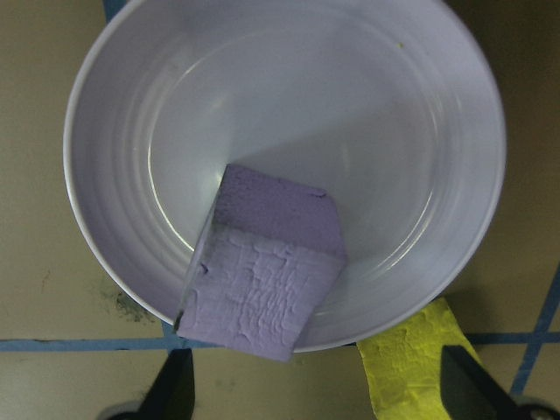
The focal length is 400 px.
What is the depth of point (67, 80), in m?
0.19
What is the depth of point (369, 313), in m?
0.23
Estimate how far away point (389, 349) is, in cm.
23.7
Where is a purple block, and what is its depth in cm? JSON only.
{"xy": [273, 258], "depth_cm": 15.9}
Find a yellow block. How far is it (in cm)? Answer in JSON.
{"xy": [401, 358], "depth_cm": 23.0}
